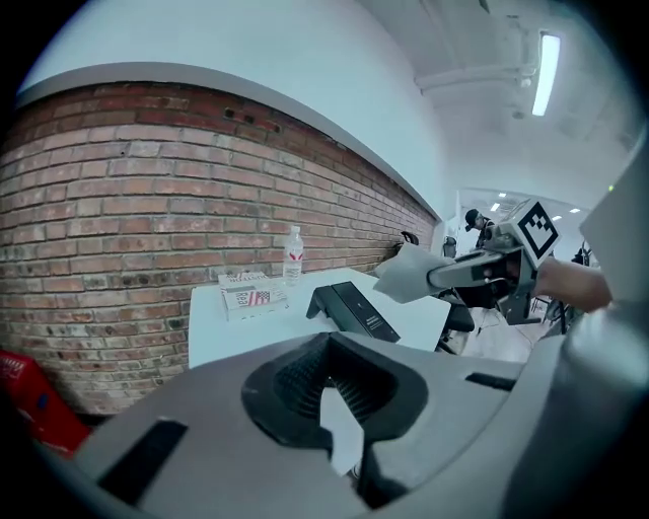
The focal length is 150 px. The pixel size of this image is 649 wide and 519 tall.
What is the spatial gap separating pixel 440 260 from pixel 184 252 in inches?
26.43

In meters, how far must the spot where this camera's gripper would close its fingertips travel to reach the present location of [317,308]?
0.27

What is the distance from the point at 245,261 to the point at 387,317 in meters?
0.54

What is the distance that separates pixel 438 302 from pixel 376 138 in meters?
0.88

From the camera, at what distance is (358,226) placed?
968mm

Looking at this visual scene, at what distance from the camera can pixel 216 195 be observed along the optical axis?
43.5 cm

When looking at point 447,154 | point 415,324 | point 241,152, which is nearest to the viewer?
point 415,324

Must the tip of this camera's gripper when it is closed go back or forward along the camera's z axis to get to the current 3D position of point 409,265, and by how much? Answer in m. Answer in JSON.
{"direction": "forward", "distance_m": 0.100}

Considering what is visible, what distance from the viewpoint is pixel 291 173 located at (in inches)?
23.54

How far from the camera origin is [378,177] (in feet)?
3.32

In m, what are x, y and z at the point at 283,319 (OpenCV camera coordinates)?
(-0.109, 0.158, 0.371)

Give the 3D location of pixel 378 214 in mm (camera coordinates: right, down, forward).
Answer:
(401, -337, 1103)

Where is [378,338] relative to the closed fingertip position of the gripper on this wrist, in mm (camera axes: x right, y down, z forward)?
(99, 108, 171)

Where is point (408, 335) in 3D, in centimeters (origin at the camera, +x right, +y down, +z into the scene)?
(21.7, 20.2, 35.2)

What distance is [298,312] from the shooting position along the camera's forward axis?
16.29 inches

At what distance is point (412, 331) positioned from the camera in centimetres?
36.5

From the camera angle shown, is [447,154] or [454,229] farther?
[454,229]

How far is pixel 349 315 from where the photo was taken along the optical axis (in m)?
0.31

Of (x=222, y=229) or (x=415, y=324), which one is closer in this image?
(x=415, y=324)

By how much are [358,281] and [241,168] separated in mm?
694

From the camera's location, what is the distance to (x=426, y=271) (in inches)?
7.97

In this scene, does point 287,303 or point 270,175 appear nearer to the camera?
point 287,303

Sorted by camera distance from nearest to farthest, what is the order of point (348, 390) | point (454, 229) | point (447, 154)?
point (348, 390) < point (447, 154) < point (454, 229)

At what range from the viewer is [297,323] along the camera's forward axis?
0.36 meters

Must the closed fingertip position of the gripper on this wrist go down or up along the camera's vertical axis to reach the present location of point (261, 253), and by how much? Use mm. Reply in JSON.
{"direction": "up", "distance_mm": 73}

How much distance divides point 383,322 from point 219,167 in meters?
0.68

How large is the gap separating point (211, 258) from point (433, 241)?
3403 millimetres
